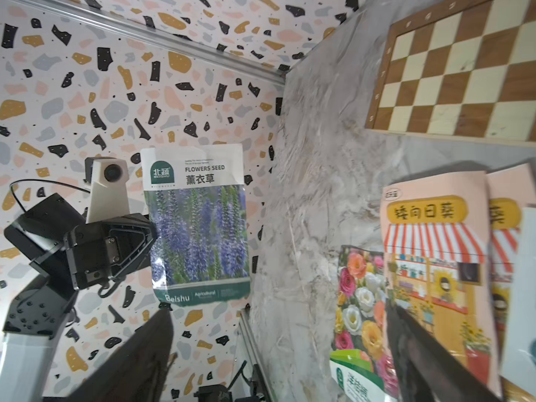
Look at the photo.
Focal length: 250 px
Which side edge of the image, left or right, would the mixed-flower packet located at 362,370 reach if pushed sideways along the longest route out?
left
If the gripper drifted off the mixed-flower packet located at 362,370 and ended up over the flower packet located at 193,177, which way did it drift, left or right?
left
